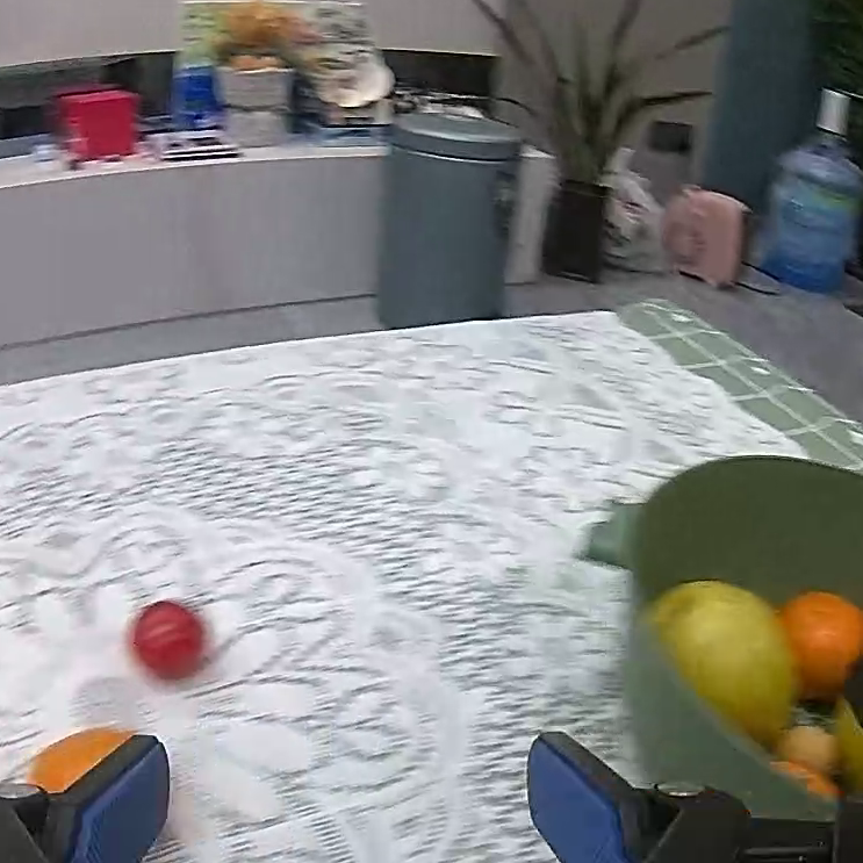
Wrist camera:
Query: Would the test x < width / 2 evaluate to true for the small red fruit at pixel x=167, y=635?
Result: Yes.
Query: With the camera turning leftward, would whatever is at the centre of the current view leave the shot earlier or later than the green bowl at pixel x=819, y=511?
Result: Later.
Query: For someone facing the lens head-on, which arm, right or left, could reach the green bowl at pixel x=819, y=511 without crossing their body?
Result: Left.
